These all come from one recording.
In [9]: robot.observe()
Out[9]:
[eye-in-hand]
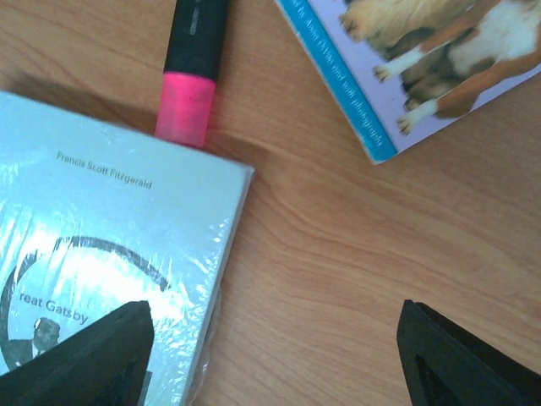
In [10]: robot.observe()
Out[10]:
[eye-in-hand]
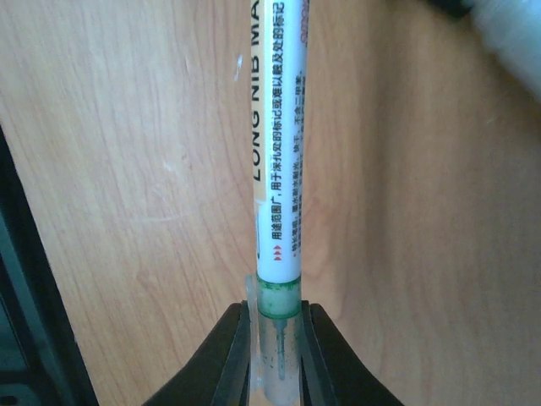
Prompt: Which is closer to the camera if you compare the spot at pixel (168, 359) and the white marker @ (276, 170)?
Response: white marker @ (276, 170)

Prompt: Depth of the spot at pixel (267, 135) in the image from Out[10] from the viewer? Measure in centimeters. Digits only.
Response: 7.1

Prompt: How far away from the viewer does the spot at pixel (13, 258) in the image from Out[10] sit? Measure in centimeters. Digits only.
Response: 17.0

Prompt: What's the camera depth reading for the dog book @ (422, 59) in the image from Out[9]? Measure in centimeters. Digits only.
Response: 15.3

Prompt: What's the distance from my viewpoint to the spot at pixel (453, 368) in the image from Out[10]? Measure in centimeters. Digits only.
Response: 16.9

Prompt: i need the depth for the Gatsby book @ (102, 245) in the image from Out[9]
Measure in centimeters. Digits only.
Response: 16.9

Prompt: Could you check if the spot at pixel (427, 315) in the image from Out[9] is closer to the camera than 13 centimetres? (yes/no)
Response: Yes.

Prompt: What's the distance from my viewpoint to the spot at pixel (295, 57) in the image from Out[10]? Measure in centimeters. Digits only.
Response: 6.7

